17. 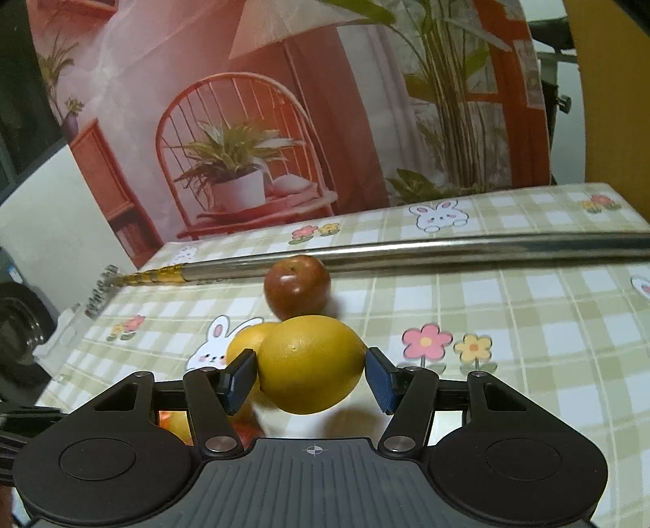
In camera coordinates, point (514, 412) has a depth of 6 centimetres.
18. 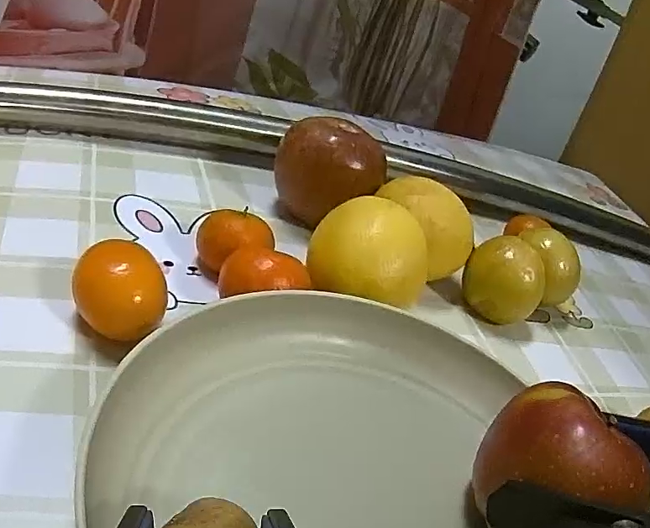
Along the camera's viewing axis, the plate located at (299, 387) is 23 centimetres out.
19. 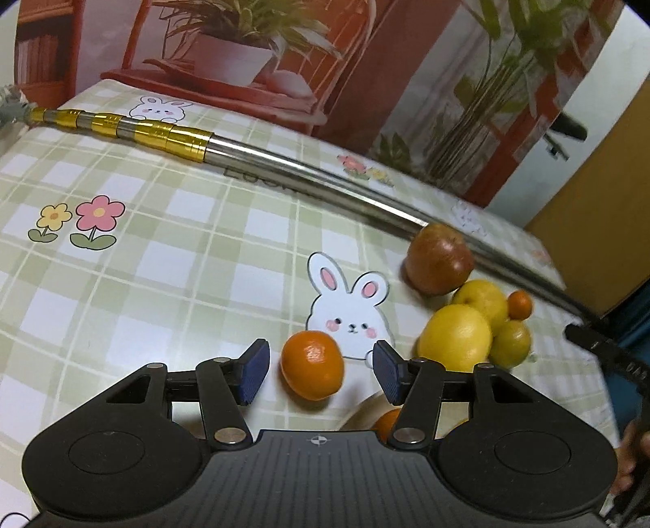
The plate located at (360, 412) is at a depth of 15 centimetres.
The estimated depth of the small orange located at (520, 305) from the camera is 30 centimetres.
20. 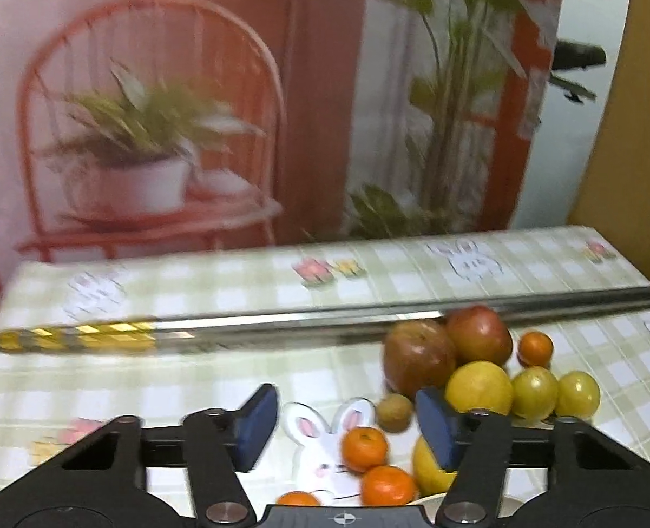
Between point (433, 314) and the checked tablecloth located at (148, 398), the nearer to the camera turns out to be the checked tablecloth located at (148, 398).
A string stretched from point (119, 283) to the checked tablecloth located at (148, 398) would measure 17 centimetres.
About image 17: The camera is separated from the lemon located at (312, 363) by 12 centimetres.
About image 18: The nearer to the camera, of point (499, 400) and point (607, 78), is point (499, 400).
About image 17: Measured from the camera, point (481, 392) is 8 centimetres away.
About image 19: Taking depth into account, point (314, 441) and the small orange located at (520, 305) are 34 centimetres apart.
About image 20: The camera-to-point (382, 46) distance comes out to 54 centimetres.
